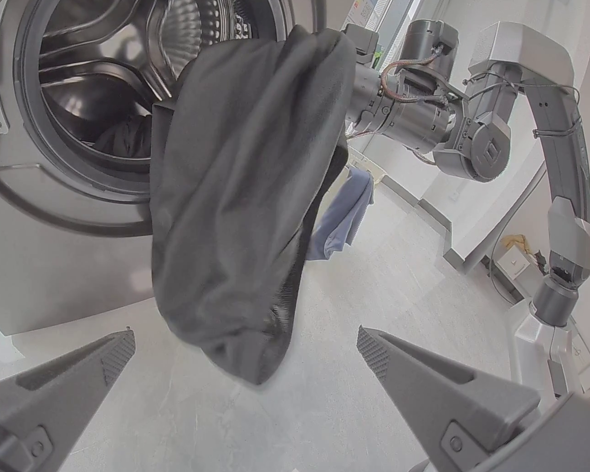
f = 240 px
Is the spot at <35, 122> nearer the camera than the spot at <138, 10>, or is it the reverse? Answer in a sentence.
It's the spot at <35, 122>.

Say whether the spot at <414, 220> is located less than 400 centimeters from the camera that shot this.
Yes

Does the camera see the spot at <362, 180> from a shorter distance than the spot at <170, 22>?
No

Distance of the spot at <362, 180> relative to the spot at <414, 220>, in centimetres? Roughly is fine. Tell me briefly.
Roughly 167 centimeters in a straight line.

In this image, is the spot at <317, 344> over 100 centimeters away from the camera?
No

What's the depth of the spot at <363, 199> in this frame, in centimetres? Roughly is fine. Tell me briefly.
About 71 centimeters from the camera.

